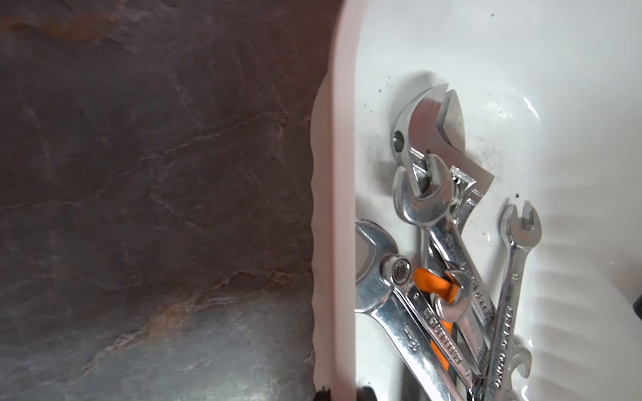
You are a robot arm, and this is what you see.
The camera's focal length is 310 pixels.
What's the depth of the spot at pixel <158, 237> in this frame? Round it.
That's 5 in.
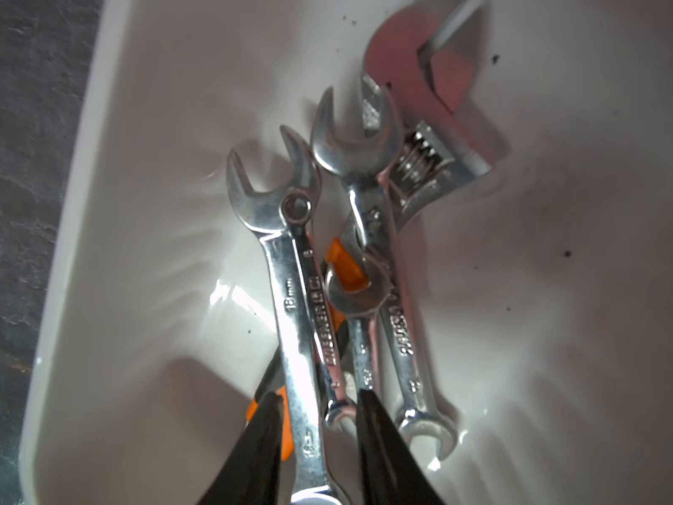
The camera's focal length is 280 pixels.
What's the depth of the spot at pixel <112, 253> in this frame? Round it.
That's 3 in.
